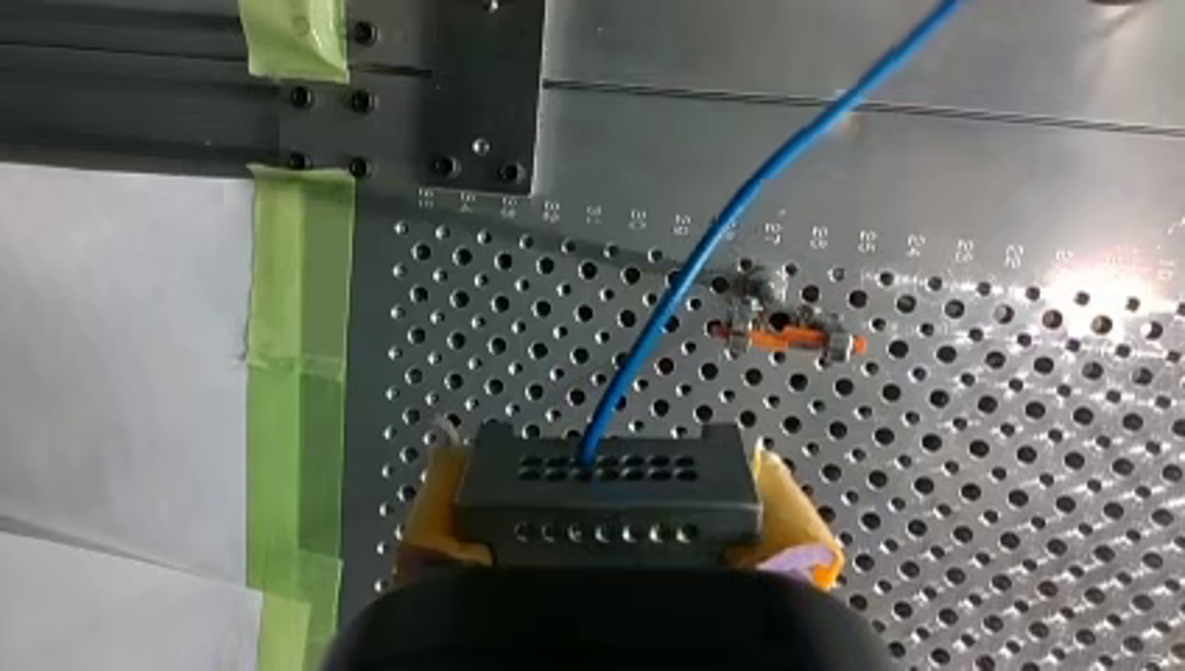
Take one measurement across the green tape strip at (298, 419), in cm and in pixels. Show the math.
True span ~ 4.8 cm
Edges: (251, 419), (343, 420)
Span in pixels = sqrt((343 - 251)**2 + (420 - 419)**2) = 92 px
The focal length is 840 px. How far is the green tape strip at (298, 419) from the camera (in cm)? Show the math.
Depth = focal length * true span / span in pixels = 840 * 4.8 / 92 = 43.8 cm
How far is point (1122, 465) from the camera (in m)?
0.366
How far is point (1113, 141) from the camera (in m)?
0.344
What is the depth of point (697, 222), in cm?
37.5
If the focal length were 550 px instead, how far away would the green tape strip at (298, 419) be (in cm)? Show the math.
Depth = focal length * true span / span in pixels = 550 * 4.8 / 92 = 28.7 cm
